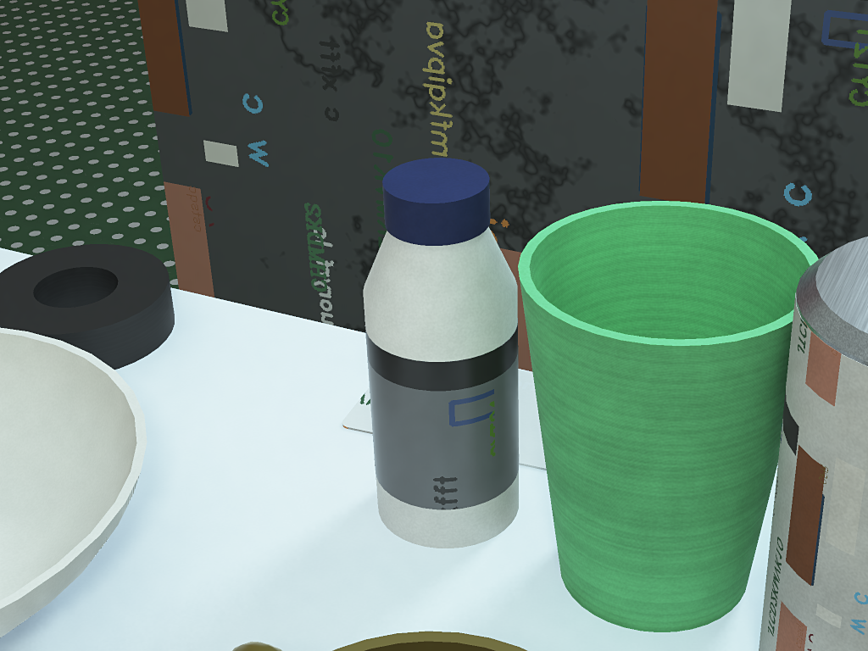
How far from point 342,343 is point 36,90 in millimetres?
2379

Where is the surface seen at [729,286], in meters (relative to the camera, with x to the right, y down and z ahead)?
(0.084, -0.011, 0.419)

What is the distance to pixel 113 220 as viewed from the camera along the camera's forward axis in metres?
2.286

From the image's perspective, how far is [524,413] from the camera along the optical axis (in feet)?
1.672

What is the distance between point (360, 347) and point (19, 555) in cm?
15.7

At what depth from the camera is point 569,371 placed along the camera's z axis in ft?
1.223

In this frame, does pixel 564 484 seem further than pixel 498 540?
No

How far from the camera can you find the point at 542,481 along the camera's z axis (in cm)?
47.7

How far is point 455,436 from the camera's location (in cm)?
42.8

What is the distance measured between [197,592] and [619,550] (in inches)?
5.02

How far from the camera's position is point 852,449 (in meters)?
0.326

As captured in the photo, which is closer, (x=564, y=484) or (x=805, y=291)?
(x=805, y=291)

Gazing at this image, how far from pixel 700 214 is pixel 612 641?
12.3cm

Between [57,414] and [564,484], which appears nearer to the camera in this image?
[564,484]

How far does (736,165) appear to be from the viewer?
825mm

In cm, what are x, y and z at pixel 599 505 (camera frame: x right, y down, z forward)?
(4.4, 4.8, 39.3)

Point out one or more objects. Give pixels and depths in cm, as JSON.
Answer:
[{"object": "cup", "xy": [660, 408], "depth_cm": 36.5}]

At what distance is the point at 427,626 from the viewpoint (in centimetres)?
42.0
